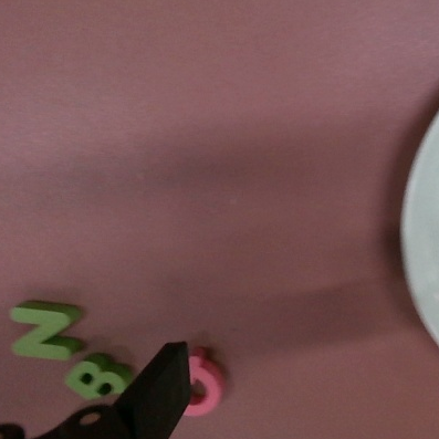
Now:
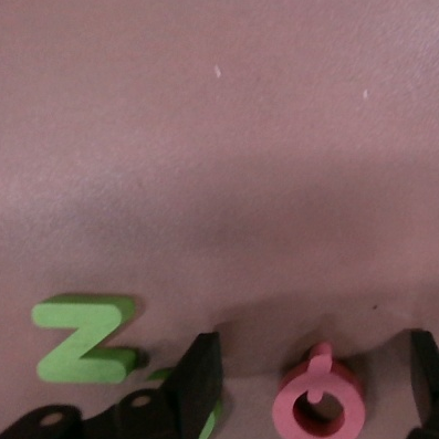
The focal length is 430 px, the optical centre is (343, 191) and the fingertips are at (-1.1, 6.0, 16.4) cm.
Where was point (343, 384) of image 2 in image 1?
[207, 374]
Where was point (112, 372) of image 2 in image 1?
[61, 353]
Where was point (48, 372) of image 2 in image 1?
[18, 349]
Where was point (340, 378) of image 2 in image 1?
[205, 371]
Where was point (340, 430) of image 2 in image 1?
[204, 402]
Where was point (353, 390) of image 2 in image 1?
[213, 378]
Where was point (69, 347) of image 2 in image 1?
[33, 336]
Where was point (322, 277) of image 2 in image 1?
[201, 308]
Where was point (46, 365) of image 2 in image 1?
[17, 345]
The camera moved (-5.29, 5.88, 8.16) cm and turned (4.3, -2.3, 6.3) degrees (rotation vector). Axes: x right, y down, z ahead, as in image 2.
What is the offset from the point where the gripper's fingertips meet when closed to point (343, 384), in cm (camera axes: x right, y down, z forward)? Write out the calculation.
Match in image 1: (207, 374)
Lens distortion: small
With the camera's turn undone = (207, 374) rotated by (-4.3, 2.3, -6.3) degrees = (244, 425)
Parallax in x = 244 - 343 = -99 px
Pixels from centre = 244 - 343 = -99 px
Depth = (focal length * move right - pixels from centre * move ahead) / parallax = (430 * (-5.29) - (-99) * 8.16) / (-99) = (-2274.7 - (-807.84)) / (-99) = -1466.86 / (-99) = 14.8 cm
Right of the camera = (x - centre x) * depth / focal length = (343 - 343) * 14.8 / 430 = 0.0 cm
Down from the camera = (y - centre y) * depth / focal length = (384 - 191) * 14.8 / 430 = 6.6 cm
From the fingertips = (right, down, depth) - fingertips = (0.0, 6.6, 14.8) - (-1.1, 6.0, 16.4) = (1.1, 0.6, -1.6) cm
Between the fingers? yes
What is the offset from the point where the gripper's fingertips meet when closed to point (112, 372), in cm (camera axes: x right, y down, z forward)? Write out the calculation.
Match in image 1: (61, 353)
Lens distortion: small
With the camera's turn undone = (61, 353) rotated by (-4.3, 2.3, -6.3) degrees = (97, 416)
Parallax in y = 416 - 372 = 44 px
Pixels from centre = 416 - 191 = 225 px
Depth = (focal length * move down - pixels from centre * move ahead) / parallax = (430 * 5.88 - 225 * 8.16) / 44 = (2528.4 - 1836) / 44 = 692.4 / 44 = 15.7 cm
Right of the camera = (x - centre x) * depth / focal length = (112 - 343) * 15.7 / 430 = -8.4 cm
Down from the camera = (y - centre y) * depth / focal length = (372 - 191) * 15.7 / 430 = 6.6 cm
From the fingertips = (right, down, depth) - fingertips = (-8.4, 6.6, 15.7) - (-1.1, 6.0, 16.4) = (-7.3, 0.6, -0.7) cm
Between the fingers? no
